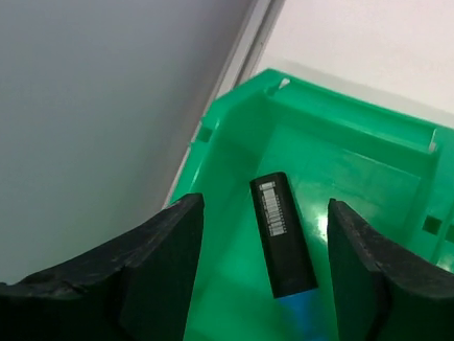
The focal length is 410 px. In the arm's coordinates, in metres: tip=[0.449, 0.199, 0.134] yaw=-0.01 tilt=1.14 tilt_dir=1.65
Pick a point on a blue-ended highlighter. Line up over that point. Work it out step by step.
Blue-ended highlighter: at (281, 247)
Going straight down, the gripper lands at: (303, 231)
Gap right in the image ≈ -0.012 m
Gap up in the image ≈ -0.009 m
Image right, in the arm's axes = (cos(yaw), sin(yaw)) = (cos(-0.01), sin(-0.01)) = (1.000, -0.010)
Image up, in the arm's axes = (-sin(yaw), cos(yaw)) = (0.010, 1.000)
Move = gap right × image right + gap up × image up = -0.012 × (1.000, -0.010) + (-0.009) × (0.010, 1.000) = (-0.012, -0.009) m
Goal = tip + move = (0.449, 0.199) + (-0.012, -0.009) = (0.437, 0.190) m
Length of the move = √((-0.012)² + (-0.009)²) = 0.015 m
Lined up to begin with (within 0.02 m)? 0.015 < 0.02, so yes
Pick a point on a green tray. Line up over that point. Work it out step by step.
Green tray: at (383, 160)
Going straight down, the gripper lands at: (303, 231)
Gap right in the image ≈ 0.049 m
Gap up in the image ≈ 0.041 m
Image right, in the arm's axes = (cos(yaw), sin(yaw)) = (cos(-0.01), sin(-0.01)) = (1.000, -0.010)
Image up, in the arm's axes = (-sin(yaw), cos(yaw)) = (0.010, 1.000)
Move = gap right × image right + gap up × image up = 0.049 × (1.000, -0.010) + 0.041 × (0.010, 1.000) = (0.049, 0.041) m
Goal = tip + move = (0.449, 0.199) + (0.049, 0.041) = (0.498, 0.240) m
Length of the move = √(0.049² + 0.041²) = 0.064 m
Lined up to begin with (within 0.02 m)? 0.064 ≥ 0.02, so no
